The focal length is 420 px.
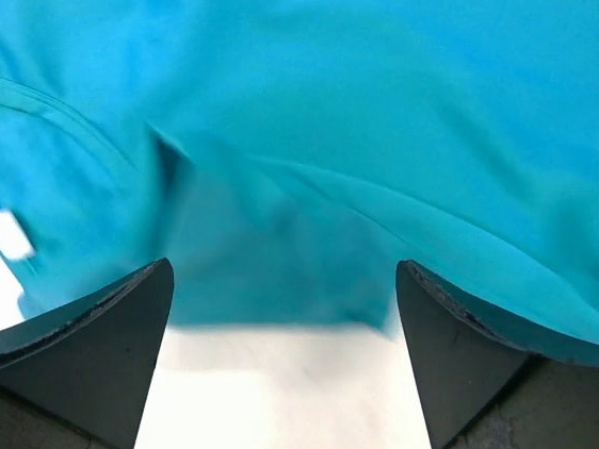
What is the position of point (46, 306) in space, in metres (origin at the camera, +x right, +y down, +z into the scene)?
(-0.144, 0.047, 0.237)

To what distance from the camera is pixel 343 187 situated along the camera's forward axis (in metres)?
0.256

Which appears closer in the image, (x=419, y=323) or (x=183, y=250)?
(x=419, y=323)

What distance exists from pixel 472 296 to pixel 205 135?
0.182 m

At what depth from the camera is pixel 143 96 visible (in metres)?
0.236

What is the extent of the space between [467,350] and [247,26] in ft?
0.720

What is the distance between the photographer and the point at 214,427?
0.261 m

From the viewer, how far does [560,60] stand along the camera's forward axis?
10.70 inches

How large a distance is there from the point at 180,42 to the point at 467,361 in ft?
0.737

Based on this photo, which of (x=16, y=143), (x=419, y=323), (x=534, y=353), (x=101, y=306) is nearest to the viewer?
(x=534, y=353)

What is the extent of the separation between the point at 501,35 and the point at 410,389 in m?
0.238

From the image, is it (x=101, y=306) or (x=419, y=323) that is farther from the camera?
(x=419, y=323)

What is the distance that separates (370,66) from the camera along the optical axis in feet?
0.832

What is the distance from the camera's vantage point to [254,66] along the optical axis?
9.61 inches

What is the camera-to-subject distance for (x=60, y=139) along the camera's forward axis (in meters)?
0.232

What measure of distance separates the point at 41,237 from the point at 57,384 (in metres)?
0.185

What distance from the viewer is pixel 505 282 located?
26.8cm

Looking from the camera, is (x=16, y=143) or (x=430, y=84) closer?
(x=16, y=143)

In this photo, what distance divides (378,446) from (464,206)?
168mm

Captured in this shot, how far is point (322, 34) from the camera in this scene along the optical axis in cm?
24.8

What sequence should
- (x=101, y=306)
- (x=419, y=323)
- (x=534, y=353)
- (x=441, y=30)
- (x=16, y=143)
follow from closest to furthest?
(x=534, y=353) < (x=101, y=306) < (x=419, y=323) < (x=16, y=143) < (x=441, y=30)

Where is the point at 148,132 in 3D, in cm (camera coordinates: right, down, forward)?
(-8.6, -5.3, 23.8)

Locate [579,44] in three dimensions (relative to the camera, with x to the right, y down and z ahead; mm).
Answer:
(185, -120, 273)
